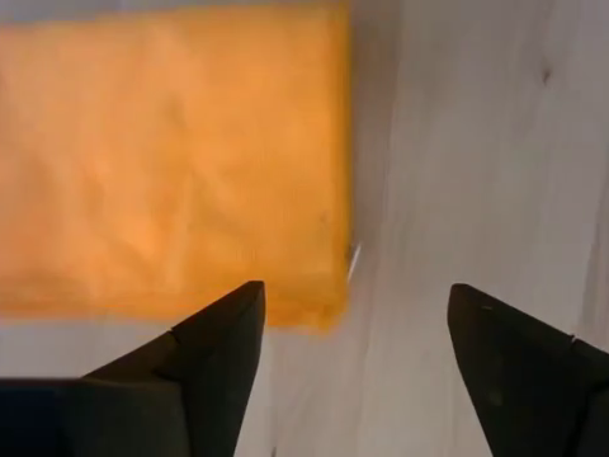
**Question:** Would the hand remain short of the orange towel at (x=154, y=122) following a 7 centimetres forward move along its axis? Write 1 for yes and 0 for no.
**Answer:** 1

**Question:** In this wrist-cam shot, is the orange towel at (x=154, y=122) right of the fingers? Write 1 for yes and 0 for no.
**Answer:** 0

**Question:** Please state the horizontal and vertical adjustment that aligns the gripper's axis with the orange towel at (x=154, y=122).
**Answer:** 9.0 centimetres to the left, 3.8 centimetres up

